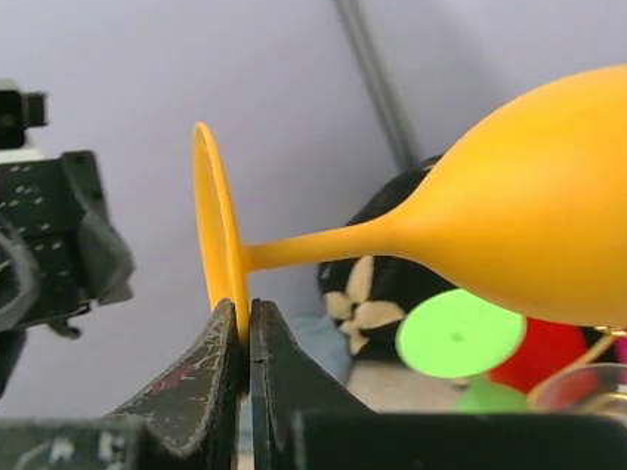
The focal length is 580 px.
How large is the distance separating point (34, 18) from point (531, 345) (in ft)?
2.23

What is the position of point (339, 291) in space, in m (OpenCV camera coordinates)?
(0.036, 0.083, 0.852)

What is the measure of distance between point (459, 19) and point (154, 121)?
17.85 inches

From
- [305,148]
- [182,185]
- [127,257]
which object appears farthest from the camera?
[305,148]

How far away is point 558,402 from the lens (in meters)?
0.30

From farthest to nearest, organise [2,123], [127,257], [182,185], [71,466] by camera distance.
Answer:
[182,185] → [2,123] → [127,257] → [71,466]

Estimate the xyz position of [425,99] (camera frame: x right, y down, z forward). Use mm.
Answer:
(183, -224, 976)

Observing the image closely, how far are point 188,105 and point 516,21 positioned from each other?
18.06 inches

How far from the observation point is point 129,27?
771 millimetres

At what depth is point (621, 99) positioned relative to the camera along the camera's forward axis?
148mm

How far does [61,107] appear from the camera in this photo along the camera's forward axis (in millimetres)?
743

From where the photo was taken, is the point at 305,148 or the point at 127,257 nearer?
the point at 127,257

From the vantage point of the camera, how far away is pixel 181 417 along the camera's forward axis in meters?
0.07

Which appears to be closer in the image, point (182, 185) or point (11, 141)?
point (11, 141)

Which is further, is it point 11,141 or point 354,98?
point 354,98

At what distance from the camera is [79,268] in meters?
0.32

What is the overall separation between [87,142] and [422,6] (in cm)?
51.9

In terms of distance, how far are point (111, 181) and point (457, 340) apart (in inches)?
23.40

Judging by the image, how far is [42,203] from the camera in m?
0.33

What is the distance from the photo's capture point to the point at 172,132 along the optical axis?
2.737 feet

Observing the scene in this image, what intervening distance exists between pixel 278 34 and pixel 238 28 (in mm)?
69

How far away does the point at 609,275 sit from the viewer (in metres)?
0.14

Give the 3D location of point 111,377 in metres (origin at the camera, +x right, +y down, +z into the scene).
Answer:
(-0.307, 0.217, 0.857)
